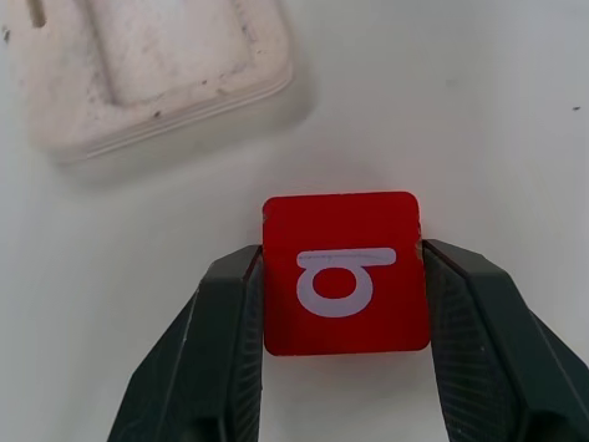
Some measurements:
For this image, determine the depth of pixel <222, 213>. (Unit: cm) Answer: 11.2cm.
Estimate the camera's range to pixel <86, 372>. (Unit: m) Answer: 0.107m.
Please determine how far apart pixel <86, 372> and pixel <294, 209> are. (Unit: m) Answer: 0.057m.
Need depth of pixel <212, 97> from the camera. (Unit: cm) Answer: 10.7cm.
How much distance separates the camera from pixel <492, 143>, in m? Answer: 0.112m.
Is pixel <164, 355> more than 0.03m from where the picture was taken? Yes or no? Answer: Yes.
